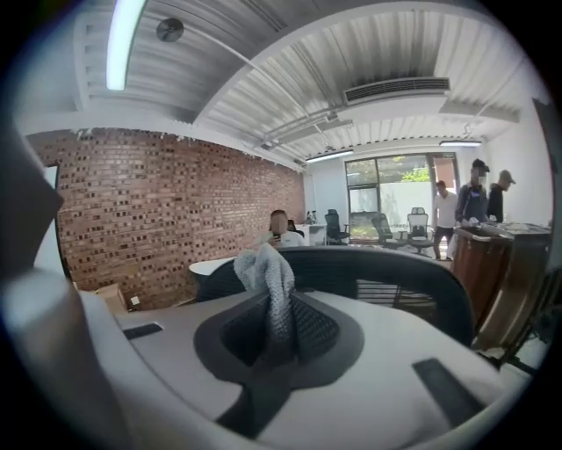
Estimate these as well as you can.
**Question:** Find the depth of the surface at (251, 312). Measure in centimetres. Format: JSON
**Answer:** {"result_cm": 7.0}

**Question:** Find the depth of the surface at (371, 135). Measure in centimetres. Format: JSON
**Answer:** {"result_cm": 222.4}

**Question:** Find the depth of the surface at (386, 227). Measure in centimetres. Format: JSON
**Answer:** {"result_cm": 243.0}

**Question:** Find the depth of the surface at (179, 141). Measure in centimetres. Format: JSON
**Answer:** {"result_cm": 129.1}

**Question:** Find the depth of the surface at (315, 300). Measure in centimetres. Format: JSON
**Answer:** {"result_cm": 7.5}

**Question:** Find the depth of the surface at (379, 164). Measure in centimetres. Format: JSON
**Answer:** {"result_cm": 275.7}

